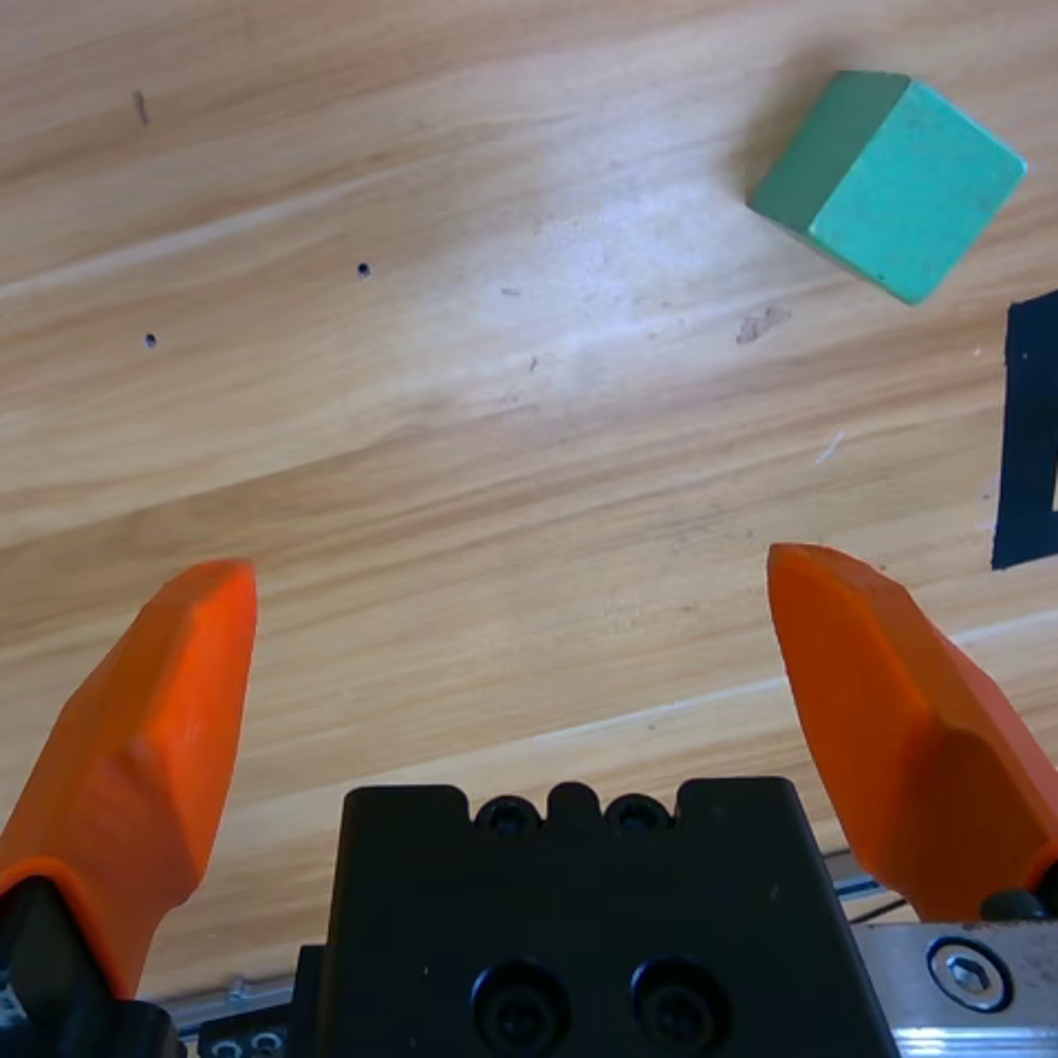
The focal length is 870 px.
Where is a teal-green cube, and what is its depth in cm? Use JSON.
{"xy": [887, 181], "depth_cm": 20.7}
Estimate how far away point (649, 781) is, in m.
0.365
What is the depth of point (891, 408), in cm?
28.3
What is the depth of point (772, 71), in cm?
23.0
